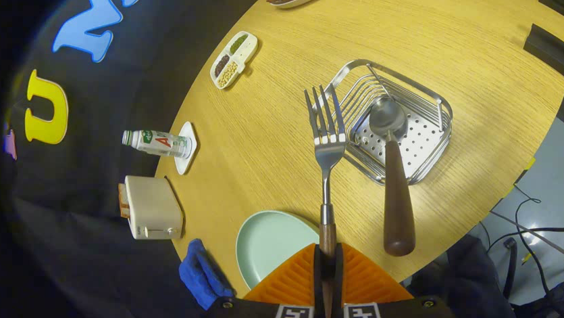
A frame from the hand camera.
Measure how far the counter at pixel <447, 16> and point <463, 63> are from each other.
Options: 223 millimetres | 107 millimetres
107 millimetres
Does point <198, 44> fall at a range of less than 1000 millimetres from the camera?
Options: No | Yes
Yes
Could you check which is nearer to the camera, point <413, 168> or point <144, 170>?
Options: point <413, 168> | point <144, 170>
point <413, 168>
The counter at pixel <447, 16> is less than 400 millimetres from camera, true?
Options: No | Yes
Yes
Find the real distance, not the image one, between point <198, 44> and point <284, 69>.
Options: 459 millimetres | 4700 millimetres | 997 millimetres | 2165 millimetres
459 millimetres
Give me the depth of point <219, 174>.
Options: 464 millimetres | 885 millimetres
464 millimetres
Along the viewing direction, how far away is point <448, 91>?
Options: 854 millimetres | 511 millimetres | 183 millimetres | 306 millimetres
183 millimetres
